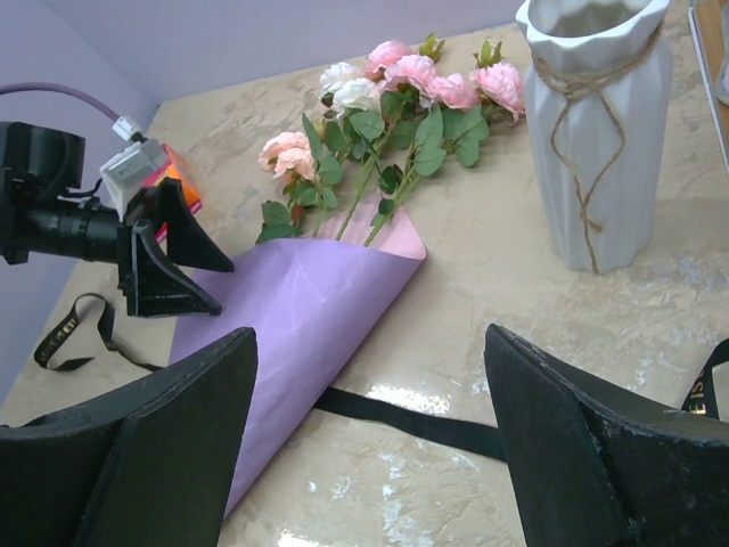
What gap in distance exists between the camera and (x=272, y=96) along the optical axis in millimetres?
741

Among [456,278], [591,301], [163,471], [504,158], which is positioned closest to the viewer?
[163,471]

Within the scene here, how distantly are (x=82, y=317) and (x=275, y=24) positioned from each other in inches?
21.32

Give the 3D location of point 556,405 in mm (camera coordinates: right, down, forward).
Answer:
(37, 25, 90)

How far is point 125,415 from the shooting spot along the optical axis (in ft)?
0.246

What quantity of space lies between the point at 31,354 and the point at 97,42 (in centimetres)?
55.9

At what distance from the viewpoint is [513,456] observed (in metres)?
0.118

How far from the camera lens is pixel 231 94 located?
80.0 centimetres

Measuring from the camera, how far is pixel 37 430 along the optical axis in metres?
0.061

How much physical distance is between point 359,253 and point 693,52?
396mm

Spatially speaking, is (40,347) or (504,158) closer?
(504,158)

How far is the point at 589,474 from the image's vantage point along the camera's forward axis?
3.00 inches

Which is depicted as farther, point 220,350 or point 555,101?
point 555,101

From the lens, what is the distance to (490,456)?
1.205ft

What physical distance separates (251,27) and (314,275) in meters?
0.480

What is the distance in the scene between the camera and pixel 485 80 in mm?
478

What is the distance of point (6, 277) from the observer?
701 mm

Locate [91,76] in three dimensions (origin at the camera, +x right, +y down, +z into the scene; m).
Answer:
(-0.520, -0.376, 0.817)

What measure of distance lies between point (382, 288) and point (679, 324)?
0.253 metres

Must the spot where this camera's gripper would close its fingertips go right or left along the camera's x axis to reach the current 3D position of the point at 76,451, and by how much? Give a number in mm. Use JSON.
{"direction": "left", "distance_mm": 38}

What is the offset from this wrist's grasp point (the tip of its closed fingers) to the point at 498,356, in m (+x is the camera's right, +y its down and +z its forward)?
(0.038, 0.004, -0.018)

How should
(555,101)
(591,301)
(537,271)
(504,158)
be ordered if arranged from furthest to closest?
(504,158), (537,271), (591,301), (555,101)

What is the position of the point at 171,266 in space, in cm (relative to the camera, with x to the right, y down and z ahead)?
(-19.5, -1.4, 42.9)

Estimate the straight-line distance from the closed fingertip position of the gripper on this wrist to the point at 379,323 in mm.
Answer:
319

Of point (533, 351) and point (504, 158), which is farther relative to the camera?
point (504, 158)

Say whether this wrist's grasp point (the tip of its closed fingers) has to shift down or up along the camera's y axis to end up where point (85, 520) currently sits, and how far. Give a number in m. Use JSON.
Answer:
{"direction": "down", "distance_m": 0.017}

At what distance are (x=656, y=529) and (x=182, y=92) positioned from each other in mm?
989
